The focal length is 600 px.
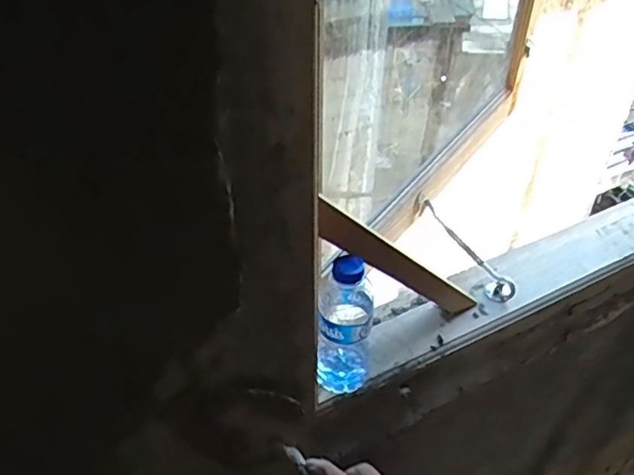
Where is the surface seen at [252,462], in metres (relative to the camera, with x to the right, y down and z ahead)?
(-0.061, 0.216, 0.569)

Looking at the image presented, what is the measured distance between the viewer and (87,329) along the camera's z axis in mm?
379

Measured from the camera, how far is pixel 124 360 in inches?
15.95

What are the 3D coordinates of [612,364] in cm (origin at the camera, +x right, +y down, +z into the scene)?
(48.3, 20.8, 95.7)

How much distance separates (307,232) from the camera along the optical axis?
47.1 centimetres

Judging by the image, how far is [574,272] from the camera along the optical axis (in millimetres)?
794

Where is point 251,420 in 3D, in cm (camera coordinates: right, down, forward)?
(-5.9, 16.5, 53.8)

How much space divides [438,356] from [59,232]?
468mm

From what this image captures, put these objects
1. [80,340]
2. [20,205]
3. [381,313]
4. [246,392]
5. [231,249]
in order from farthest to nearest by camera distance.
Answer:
[381,313] → [246,392] → [231,249] → [80,340] → [20,205]

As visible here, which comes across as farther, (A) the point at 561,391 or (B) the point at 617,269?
(A) the point at 561,391

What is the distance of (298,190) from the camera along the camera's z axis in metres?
0.441

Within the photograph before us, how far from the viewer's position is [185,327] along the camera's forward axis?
16.95 inches

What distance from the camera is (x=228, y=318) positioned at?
1.500 feet

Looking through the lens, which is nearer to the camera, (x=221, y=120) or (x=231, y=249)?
(x=221, y=120)

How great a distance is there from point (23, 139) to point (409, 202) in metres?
0.591

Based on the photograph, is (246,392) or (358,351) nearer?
(246,392)

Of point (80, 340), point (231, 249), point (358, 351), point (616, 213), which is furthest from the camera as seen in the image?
point (616, 213)

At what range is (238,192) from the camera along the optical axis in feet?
1.320

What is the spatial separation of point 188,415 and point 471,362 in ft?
1.258

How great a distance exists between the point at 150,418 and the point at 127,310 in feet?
0.410

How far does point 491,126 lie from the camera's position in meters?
1.020

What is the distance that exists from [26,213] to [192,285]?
0.386ft

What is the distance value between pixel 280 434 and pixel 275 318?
0.134m
